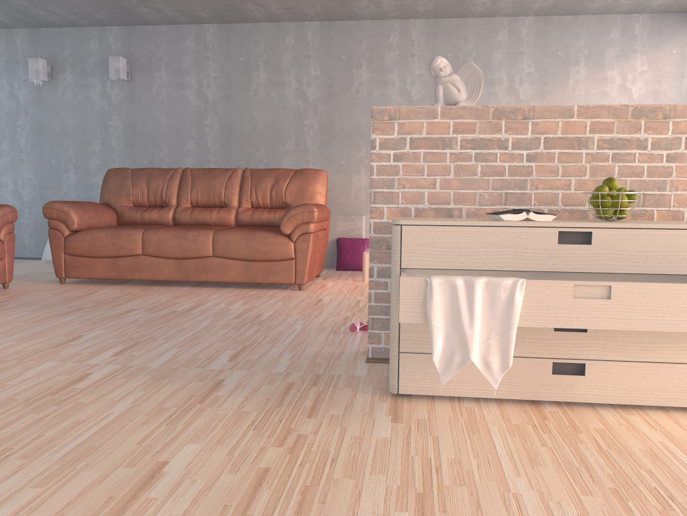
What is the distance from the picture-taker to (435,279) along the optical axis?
177 centimetres

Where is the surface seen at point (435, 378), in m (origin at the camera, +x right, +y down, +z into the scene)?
(0.31, 0.41, 2.02)

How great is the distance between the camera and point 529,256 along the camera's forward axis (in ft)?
6.39

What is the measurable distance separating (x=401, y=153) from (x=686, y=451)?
1421mm

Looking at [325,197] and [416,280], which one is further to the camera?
[325,197]

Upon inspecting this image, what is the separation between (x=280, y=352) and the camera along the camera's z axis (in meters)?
2.66

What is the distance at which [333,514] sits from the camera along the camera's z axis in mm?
1283

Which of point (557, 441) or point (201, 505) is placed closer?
point (201, 505)

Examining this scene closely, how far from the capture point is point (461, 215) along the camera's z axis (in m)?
2.41

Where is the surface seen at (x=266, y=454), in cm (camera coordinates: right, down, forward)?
(-21, 52, 159)

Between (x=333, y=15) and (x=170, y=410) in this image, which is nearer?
(x=170, y=410)

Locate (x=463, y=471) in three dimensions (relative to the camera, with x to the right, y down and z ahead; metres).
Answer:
(0.30, 0.54, 1.49)

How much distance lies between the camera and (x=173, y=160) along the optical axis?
6.29 m

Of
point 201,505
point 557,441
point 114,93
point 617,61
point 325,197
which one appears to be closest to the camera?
point 201,505

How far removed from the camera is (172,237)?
4.53 metres

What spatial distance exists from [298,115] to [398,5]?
1.44 metres

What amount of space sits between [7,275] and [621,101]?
18.3 feet

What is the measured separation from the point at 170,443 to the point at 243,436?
203 mm

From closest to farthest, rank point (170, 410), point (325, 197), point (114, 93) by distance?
point (170, 410) → point (325, 197) → point (114, 93)

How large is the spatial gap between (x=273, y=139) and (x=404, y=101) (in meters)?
1.39

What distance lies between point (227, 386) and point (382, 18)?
4.72 meters

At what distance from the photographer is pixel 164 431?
1.74 m

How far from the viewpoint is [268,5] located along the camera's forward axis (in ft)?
18.0
